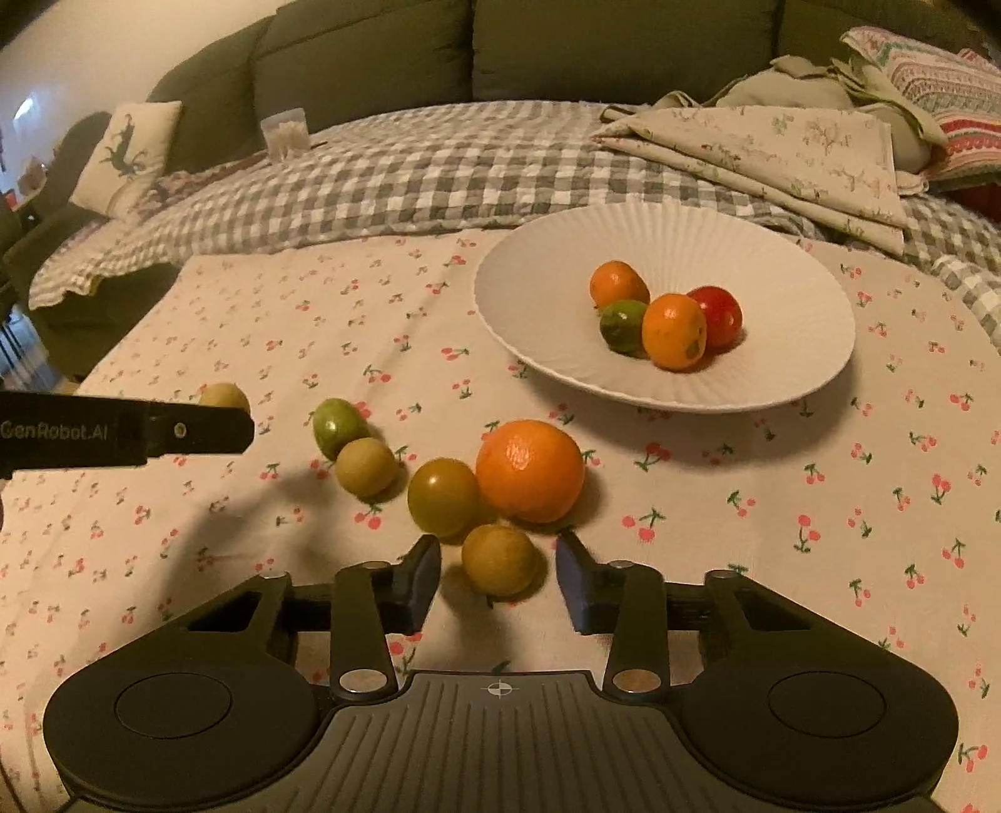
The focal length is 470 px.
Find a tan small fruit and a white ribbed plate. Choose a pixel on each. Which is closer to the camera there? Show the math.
Tan small fruit: at (366, 467), depth ≈ 19.7 cm
White ribbed plate: at (530, 289), depth ≈ 26.3 cm
Comparison: 19.7 < 26.3
Answer: tan small fruit
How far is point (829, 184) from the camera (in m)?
0.307
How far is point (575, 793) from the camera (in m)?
0.038
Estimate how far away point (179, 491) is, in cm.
22.5
